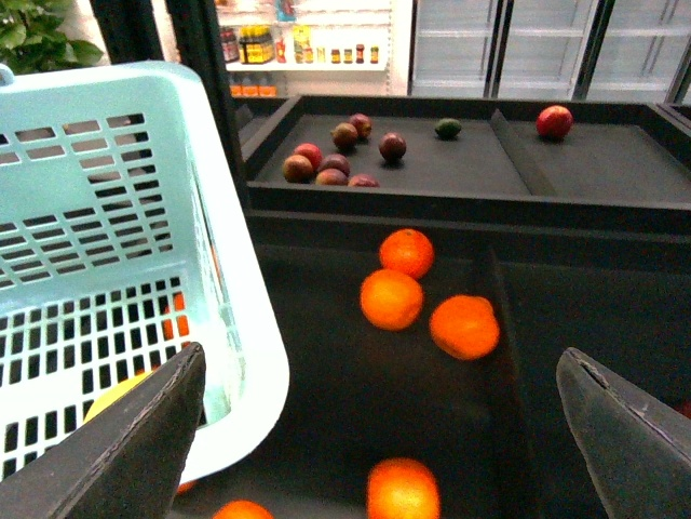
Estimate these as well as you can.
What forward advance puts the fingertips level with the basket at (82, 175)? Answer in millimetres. 245mm.
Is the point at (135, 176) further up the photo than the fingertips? Yes.
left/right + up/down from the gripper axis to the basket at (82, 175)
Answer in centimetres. Left 21.4cm, down 3.6cm.
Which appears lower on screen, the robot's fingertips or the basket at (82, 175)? The robot's fingertips.
